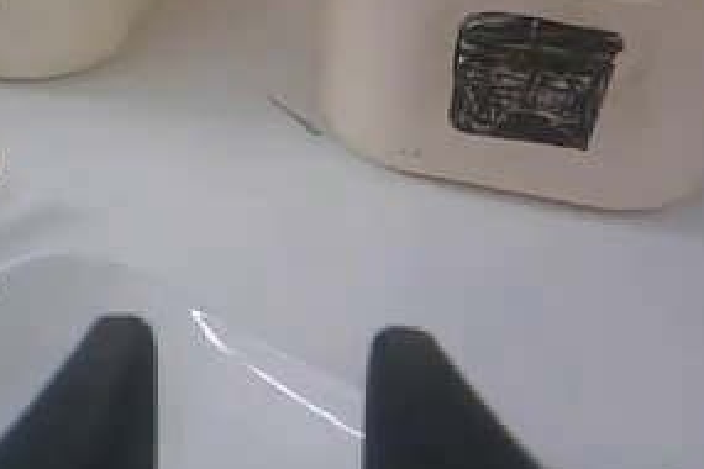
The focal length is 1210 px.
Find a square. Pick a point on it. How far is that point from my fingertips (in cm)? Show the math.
Where the fingertips would meet: at (259, 408), depth ≈ 12.0 cm
Square: at (537, 82), depth ≈ 40.1 cm
Ahead = object depth - fingertip depth = 40.1 - 12.0 = 28.1 cm
Right of the fingertips ≈ 9.0 cm
Down from the fingertips ≈ -3.3 cm
Distance = sqrt(ahead^2 + right^2 + down^2) = sqrt(28.1^2 + 9.0^2 + (-3.3)^2) = 29.7 cm
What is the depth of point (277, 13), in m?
0.551
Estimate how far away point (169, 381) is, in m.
0.349
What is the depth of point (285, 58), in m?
0.516
